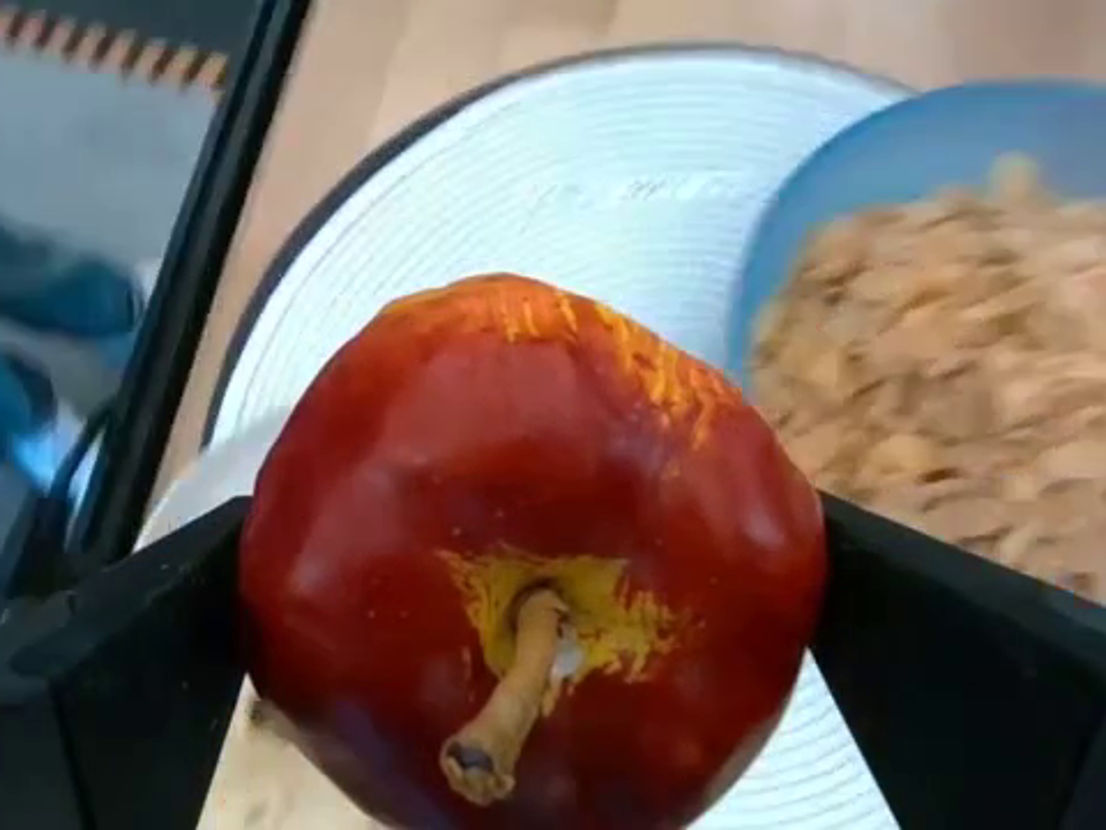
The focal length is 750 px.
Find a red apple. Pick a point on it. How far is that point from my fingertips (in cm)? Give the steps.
Where the fingertips would meet: at (516, 538), depth ≈ 10.9 cm
Red apple: at (528, 542), depth ≈ 7.5 cm
Ahead = object depth − fingertip depth = 7.5 − 10.9 = -3.4 cm
Right of the fingertips ≈ -0.2 cm
Down from the fingertips ≈ -0.5 cm
Total distance = √(ahead² + right² + down²) = √((-3.4)² + (-0.2)² + (-0.5)²) = 3.4 cm
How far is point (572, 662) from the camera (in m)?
0.077
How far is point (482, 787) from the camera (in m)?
0.073
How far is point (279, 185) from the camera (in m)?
0.335
